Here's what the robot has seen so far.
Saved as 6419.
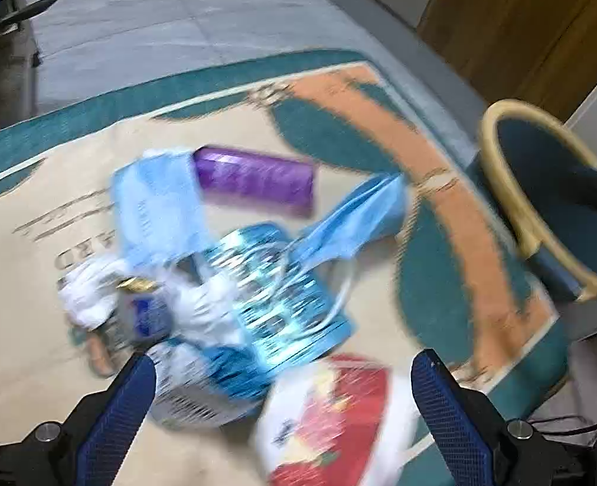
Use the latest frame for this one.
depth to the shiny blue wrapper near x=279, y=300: 22.1 cm
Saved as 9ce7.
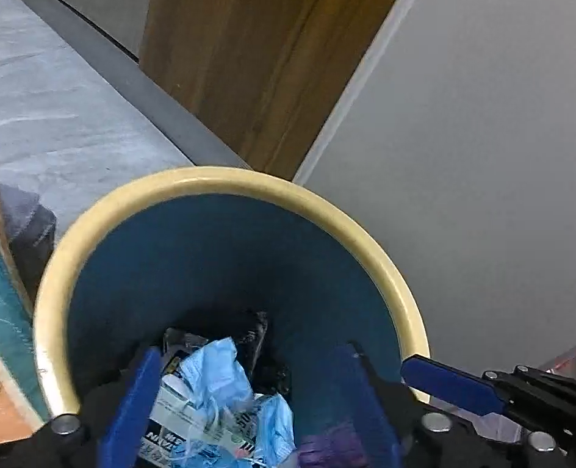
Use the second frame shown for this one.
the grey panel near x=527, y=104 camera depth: 21.0 cm
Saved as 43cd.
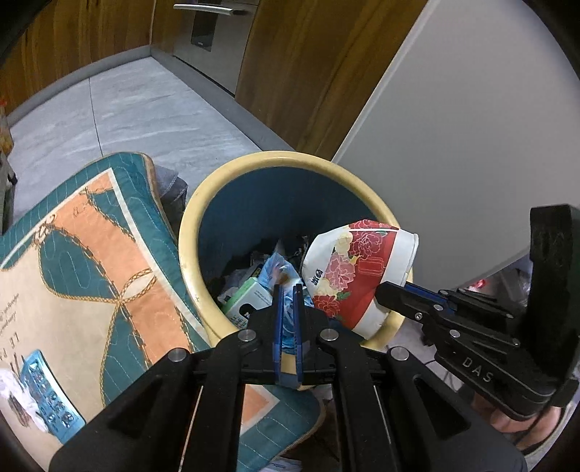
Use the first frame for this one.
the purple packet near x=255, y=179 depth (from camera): 24.4 cm
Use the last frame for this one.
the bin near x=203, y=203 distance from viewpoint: 20.6 cm
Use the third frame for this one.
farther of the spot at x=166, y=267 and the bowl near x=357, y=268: the spot at x=166, y=267
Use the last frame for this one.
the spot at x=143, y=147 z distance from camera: 52.9 cm
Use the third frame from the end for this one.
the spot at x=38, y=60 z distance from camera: 61.5 cm
